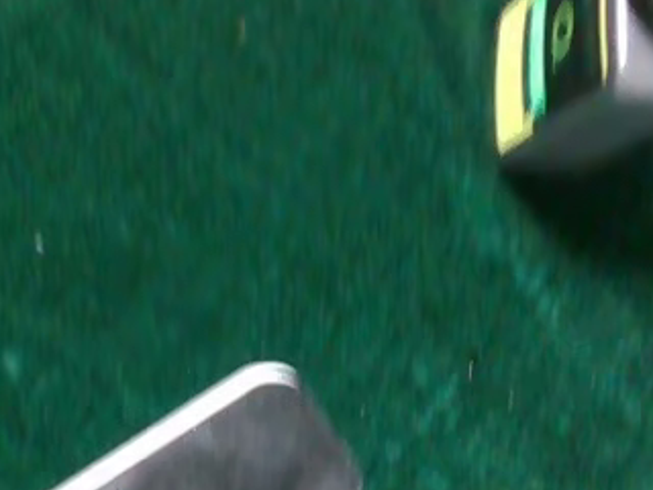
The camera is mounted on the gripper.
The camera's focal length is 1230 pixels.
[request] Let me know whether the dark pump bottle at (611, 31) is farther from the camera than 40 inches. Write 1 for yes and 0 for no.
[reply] 0
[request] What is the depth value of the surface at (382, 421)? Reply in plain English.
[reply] The camera is separated from the surface at (382, 421) by 0.443 meters.
